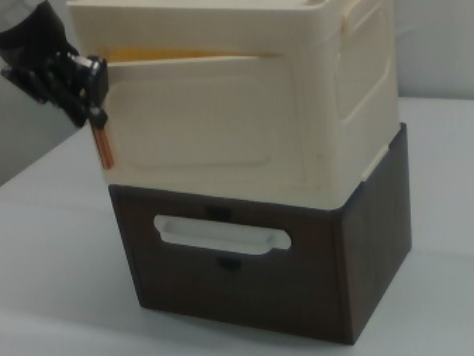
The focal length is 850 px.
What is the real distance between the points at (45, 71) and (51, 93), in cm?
3.6
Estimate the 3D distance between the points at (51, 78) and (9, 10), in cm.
10.7
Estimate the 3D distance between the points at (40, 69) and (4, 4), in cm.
11.5
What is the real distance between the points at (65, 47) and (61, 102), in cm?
9.4
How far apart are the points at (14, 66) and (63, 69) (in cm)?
5.2
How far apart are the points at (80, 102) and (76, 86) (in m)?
0.02
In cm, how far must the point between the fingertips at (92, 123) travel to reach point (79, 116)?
1.7
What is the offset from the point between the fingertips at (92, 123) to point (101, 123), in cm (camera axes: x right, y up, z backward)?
1.6, -0.4, 2.0
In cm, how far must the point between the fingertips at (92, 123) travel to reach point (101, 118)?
3.1
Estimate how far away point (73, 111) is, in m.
1.01
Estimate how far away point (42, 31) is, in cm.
87.8
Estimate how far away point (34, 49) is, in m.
0.88
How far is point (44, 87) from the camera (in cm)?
95.8
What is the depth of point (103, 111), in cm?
99.9
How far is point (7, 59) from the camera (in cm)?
89.6
